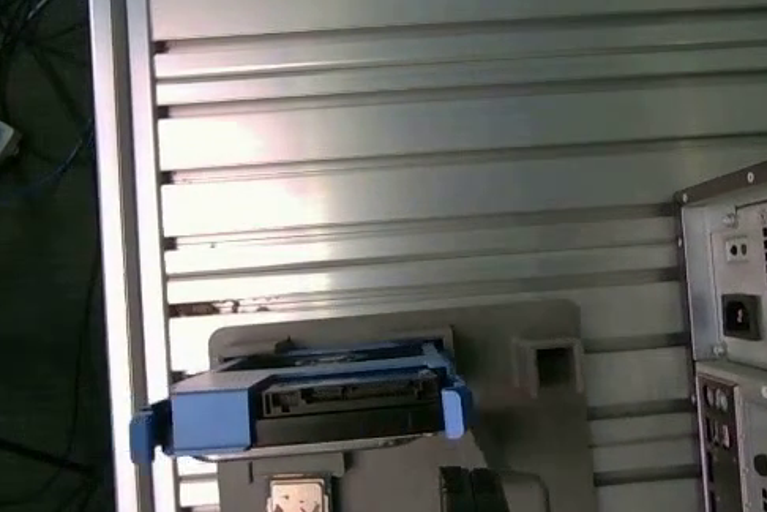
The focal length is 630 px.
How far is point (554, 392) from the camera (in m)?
0.370
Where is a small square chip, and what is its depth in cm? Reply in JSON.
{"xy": [299, 504], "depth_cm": 34.8}
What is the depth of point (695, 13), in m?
0.388
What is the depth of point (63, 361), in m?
1.185
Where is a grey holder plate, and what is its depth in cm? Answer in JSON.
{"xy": [556, 424], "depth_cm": 37.0}
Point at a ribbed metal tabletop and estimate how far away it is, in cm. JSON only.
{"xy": [477, 75], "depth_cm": 38.2}
